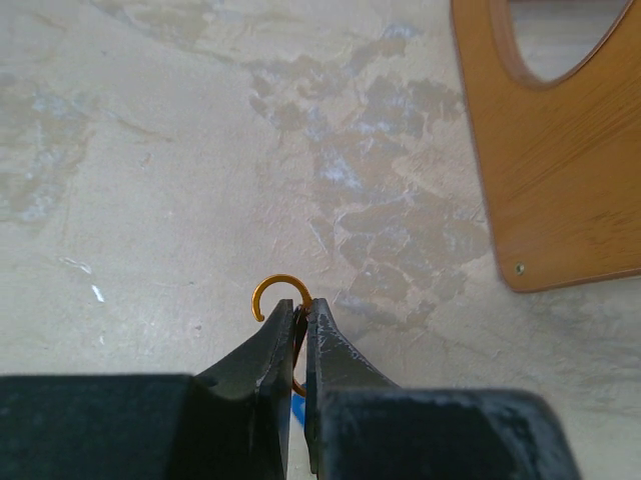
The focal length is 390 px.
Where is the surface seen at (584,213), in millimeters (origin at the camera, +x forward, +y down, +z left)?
(141, -11, -94)

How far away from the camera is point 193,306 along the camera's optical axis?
0.635ft

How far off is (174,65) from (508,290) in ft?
0.737

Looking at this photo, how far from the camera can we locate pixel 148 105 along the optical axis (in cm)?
21.7

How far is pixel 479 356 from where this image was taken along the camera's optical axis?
196 mm

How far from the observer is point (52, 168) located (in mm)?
205

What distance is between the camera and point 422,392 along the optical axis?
0.034 m

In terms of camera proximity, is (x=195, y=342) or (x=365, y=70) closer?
(x=195, y=342)

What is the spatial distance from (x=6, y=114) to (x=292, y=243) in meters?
0.173

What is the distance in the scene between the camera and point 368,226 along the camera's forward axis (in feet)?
0.683

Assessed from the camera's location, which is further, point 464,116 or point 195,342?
point 464,116

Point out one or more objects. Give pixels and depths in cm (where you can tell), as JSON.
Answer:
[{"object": "wooden shelf", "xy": [561, 180], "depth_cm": 15.1}, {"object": "orange keyring", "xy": [278, 284]}]

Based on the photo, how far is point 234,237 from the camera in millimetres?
203

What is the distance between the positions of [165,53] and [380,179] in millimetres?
145

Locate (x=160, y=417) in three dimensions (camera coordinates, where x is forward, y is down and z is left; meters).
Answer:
(0.032, 0.014, 0.014)

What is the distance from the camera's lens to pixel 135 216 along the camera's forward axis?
0.202 meters

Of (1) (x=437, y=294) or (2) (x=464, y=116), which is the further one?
(2) (x=464, y=116)

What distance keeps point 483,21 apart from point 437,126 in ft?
0.185
